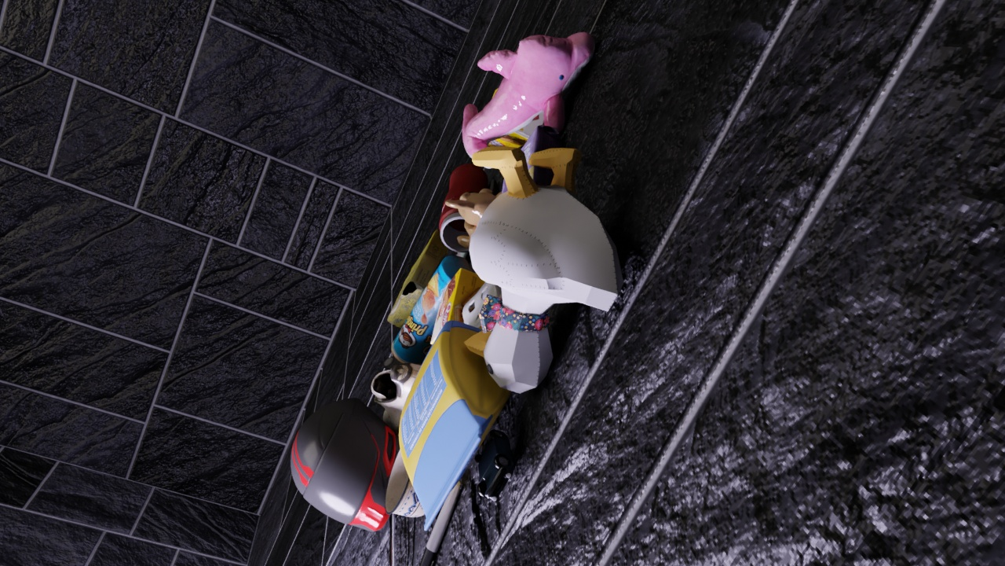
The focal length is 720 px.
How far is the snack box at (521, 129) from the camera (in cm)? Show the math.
Opposite edges: (488, 144), (543, 112)
Physical span across the view ≈ 11.6 cm
Span in pixels = √((543 − 488)² + (144 − 112)²) = 64 px
Depth = focal length × physical span / span in pixels = 720 × 11.6 / 64 = 130.5 cm
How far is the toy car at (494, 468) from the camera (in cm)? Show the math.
Opposite edges: (507, 437), (479, 494)
Physical span across the view ≈ 7.0 cm
Span in pixels = √((507 − 479)² + (494 − 437)²) = 64 px
Depth = focal length × physical span / span in pixels = 720 × 7.0 / 64 = 78.8 cm
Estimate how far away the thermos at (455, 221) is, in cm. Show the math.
Opposite edges: (476, 166), (445, 247)
Physical span across the view ≈ 16.2 cm
Span in pixels = √((476 − 445)² + (247 − 166)²) = 87 px
Depth = focal length × physical span / span in pixels = 720 × 16.2 / 87 = 134.1 cm
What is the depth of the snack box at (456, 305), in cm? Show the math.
Opposite edges: (472, 271), (431, 344)
Physical span across the view ≈ 12.9 cm
Span in pixels = √((472 − 431)² + (344 − 271)²) = 84 px
Depth = focal length × physical span / span in pixels = 720 × 12.9 / 84 = 110.6 cm
